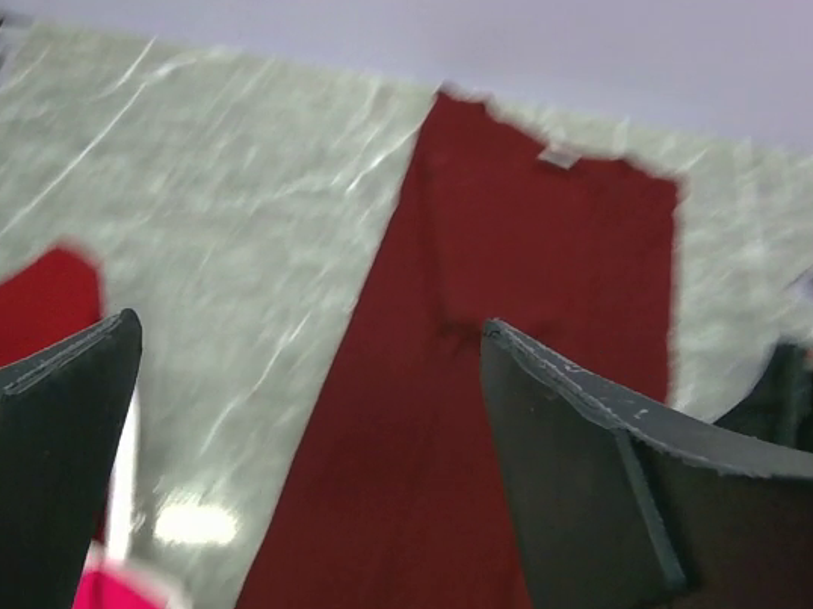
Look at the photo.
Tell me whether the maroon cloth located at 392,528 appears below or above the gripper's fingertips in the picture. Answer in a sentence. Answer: The maroon cloth located at 392,528 appears below the gripper's fingertips in the picture.
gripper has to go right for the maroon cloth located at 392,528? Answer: yes
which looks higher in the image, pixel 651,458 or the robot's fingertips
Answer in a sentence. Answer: In the image, the robot's fingertips appear higher than pixel 651,458.
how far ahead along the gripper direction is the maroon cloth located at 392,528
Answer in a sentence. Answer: Ignoring sideways offset, the maroon cloth located at 392,528 is ahead of the fingertips along the gripper's axis by 3.1cm.
